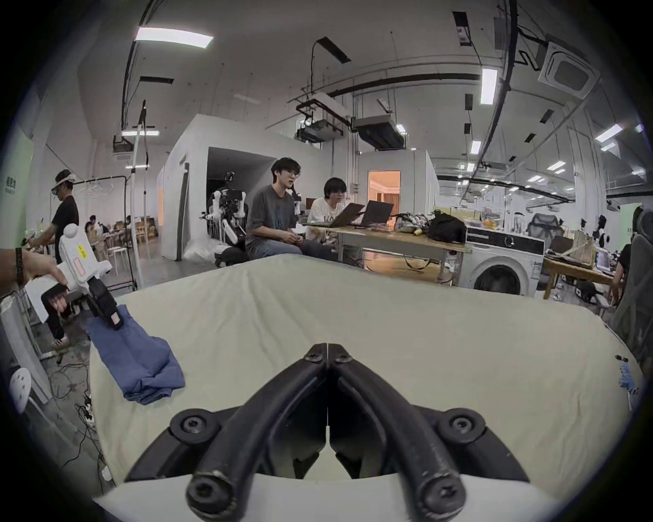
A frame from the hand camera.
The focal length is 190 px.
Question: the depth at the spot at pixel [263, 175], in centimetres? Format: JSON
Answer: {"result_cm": 485.6}

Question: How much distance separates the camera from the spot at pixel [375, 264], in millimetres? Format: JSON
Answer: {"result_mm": 1644}

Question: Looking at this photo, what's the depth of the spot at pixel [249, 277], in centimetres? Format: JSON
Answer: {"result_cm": 77.1}

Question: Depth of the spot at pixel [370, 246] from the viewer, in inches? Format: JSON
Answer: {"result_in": 52.4}

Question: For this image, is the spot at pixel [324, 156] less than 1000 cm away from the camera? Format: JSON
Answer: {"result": true}

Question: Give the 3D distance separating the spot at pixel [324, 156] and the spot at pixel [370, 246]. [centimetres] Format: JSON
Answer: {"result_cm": 575.0}

